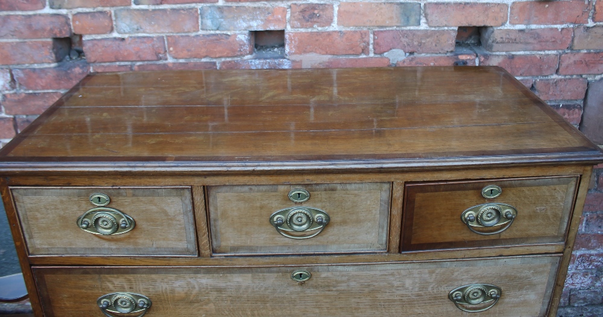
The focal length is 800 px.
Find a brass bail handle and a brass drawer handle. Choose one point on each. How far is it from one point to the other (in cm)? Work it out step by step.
Brass bail handle: at (489, 217), depth ≈ 149.8 cm
Brass drawer handle: at (299, 221), depth ≈ 148.1 cm
Difference across the image ≈ 35.5 cm
Depth difference = 149.8 - 148.1 = 1.7 cm
Distance = √(difference across the image² + depth difference²) = √(35.5² + 1.7²) = 35.5 cm
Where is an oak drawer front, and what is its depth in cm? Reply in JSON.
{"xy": [135, 203], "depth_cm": 146.2}
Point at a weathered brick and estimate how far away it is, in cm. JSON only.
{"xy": [526, 40], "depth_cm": 197.2}
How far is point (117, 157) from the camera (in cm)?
142.2
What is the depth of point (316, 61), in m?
1.985
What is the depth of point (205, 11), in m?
1.921
